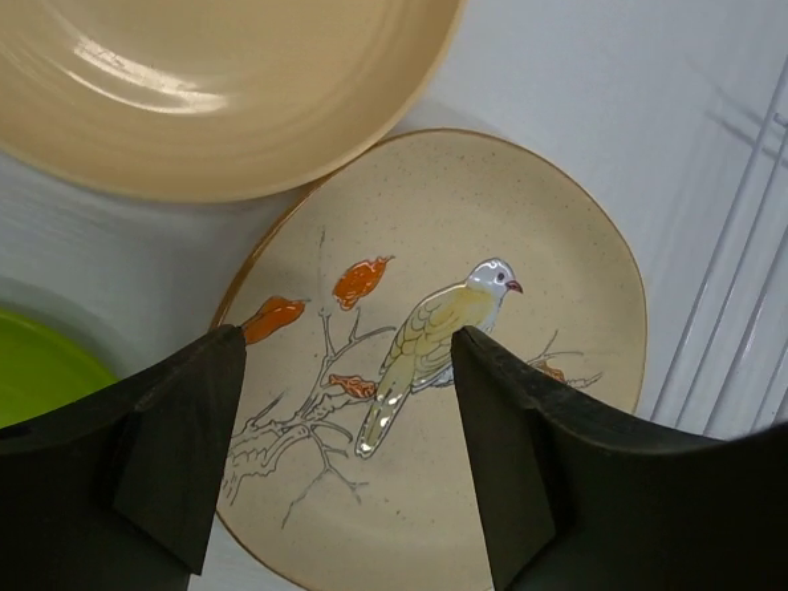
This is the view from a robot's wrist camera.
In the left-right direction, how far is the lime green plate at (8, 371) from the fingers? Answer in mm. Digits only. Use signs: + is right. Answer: -113
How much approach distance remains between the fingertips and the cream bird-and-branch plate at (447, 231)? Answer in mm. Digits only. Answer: 72
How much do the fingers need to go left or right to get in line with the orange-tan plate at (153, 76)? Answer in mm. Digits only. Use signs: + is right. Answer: -66
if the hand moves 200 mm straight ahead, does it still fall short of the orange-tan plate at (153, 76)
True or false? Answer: False.
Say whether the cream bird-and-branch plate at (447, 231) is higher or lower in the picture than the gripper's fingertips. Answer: Higher.
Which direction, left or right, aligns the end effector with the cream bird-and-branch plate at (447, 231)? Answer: right
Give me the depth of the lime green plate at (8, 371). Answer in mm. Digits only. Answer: 170
